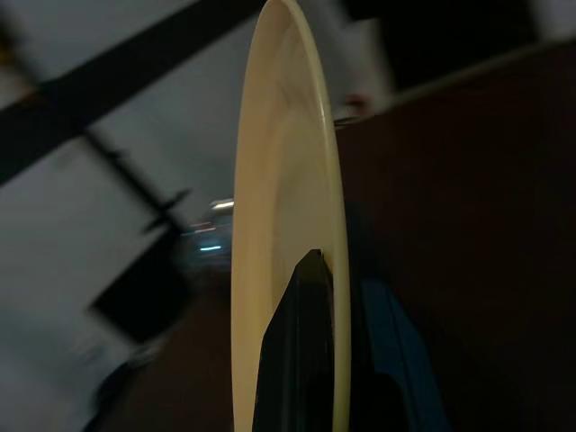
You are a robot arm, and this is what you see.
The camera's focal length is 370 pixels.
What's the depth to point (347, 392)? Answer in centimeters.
It's roughly 6.4 centimeters from the lens.
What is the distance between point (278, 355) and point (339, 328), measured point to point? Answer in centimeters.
Around 1.4 centimeters, point to point.
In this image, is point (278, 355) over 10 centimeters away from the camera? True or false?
false
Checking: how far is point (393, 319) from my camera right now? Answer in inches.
I'd say 3.0 inches.
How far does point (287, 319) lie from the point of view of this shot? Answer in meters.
About 0.078 meters.
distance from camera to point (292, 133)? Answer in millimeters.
Estimated at 164 millimeters.
